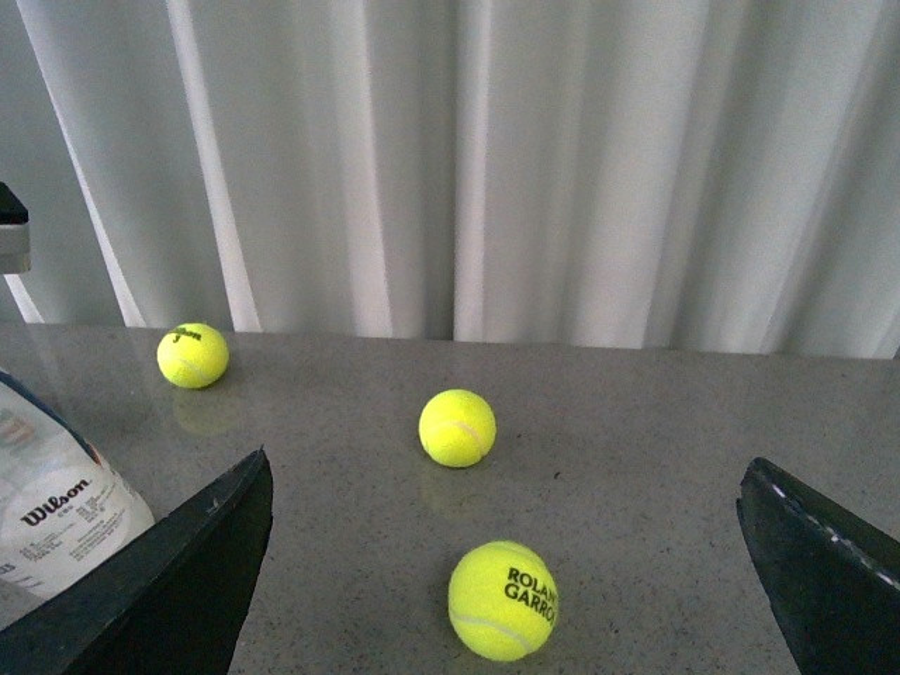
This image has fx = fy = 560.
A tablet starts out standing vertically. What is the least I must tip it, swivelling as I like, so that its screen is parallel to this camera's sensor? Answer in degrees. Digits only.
30
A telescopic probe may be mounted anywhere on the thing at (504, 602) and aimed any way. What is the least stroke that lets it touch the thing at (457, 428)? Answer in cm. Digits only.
12.2
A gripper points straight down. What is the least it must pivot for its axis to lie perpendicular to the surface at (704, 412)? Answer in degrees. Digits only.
0
